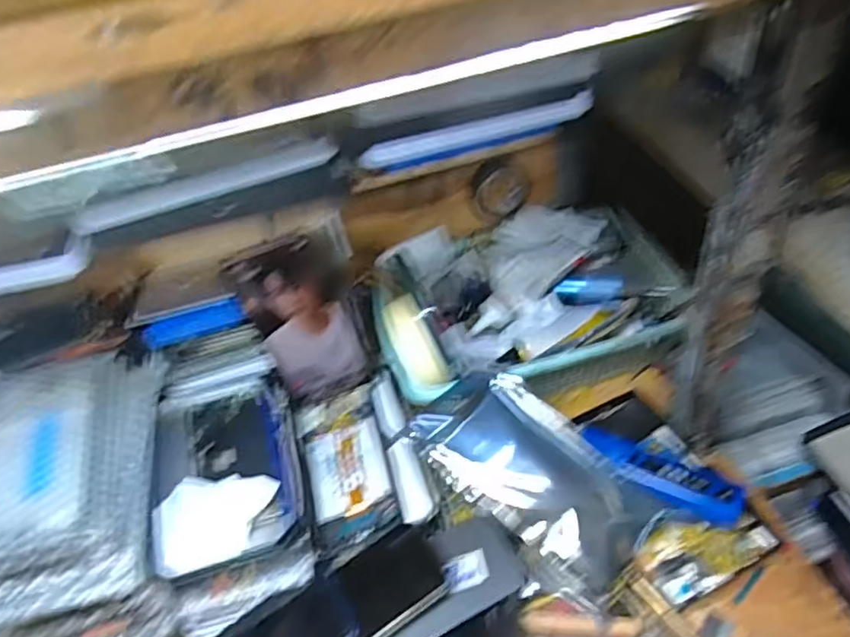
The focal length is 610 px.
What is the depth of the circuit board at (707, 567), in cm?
46.7
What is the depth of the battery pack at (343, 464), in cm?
51.2
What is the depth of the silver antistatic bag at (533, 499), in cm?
48.0
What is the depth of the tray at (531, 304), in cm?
57.6
